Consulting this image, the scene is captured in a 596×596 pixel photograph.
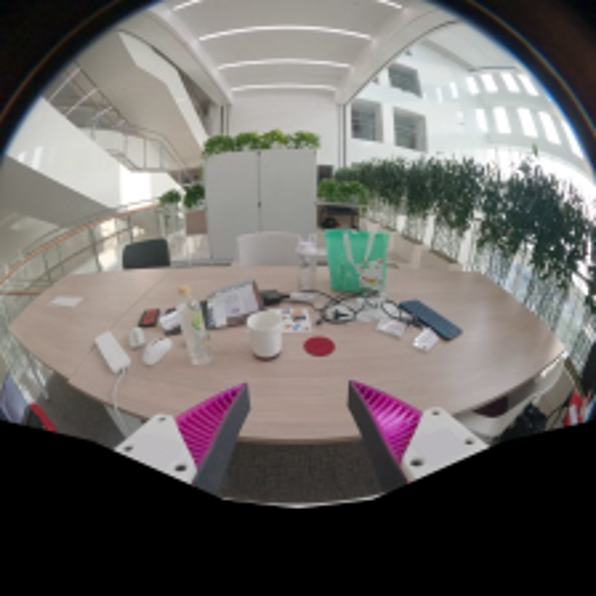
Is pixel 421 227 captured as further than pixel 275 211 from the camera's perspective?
Yes

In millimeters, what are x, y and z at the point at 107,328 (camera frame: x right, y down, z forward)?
(-774, 129, 695)

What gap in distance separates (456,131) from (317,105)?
466.7cm

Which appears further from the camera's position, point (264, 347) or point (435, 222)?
point (435, 222)

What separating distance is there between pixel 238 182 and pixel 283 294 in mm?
2635

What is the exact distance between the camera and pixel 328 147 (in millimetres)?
6465

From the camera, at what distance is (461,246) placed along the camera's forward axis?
273.5cm

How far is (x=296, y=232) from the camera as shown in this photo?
10.663 ft

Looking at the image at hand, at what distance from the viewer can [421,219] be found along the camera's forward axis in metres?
3.485

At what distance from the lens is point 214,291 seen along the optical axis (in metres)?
1.002

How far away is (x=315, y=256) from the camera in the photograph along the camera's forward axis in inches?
36.26

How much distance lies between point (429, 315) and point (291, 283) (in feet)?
2.051

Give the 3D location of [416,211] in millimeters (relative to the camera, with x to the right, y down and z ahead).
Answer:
(2095, -1514, 3557)

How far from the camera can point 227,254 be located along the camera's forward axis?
3309 mm

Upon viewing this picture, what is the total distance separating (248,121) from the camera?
6001 millimetres

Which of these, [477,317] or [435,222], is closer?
[477,317]

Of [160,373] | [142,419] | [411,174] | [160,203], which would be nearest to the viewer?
[142,419]

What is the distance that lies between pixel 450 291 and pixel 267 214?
268.2cm

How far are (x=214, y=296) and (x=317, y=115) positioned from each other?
795.1 centimetres

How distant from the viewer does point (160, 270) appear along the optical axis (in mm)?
1307

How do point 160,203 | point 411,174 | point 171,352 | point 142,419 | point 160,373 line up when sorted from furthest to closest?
point 411,174 → point 160,203 → point 171,352 → point 160,373 → point 142,419

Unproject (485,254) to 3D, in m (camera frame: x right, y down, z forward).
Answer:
(2.458, -0.561, 2.262)

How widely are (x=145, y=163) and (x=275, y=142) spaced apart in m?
3.543
